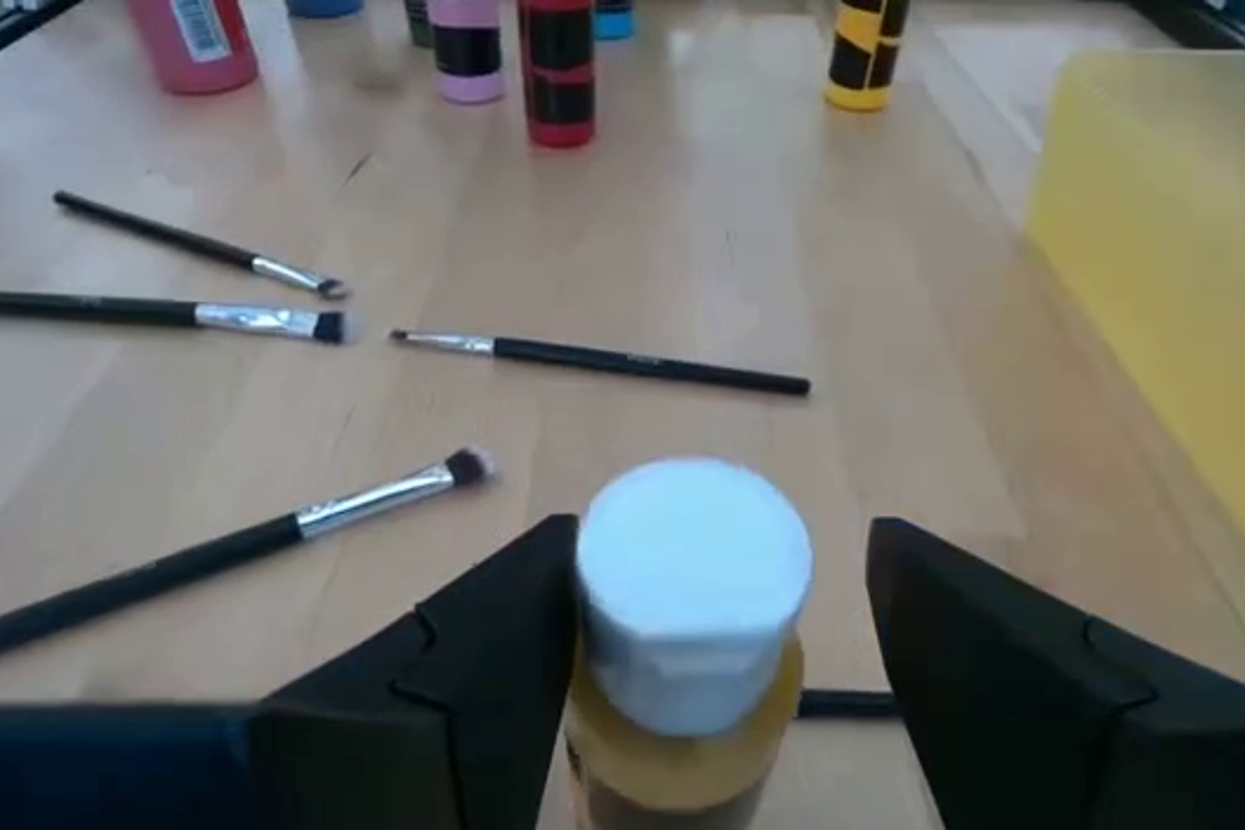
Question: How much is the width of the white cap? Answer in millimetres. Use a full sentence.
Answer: From the image, the width of the white cap is estimated at 24 millimetres.

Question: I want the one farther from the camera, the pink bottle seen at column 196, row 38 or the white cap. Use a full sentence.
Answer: Between the white cap and the pink bottle seen at column 196, row 38, the one that lies farther from the camera is the pink bottle.

